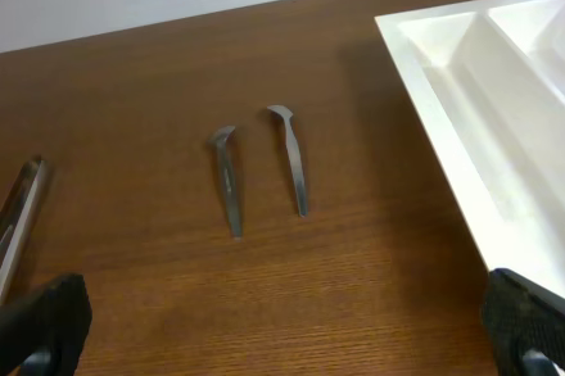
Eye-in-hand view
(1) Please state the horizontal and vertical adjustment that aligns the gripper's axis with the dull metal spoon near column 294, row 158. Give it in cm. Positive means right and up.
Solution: (0.4, -8.5)
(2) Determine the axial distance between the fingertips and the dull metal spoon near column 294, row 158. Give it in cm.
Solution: 22.7
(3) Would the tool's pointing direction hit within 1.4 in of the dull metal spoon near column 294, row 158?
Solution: no
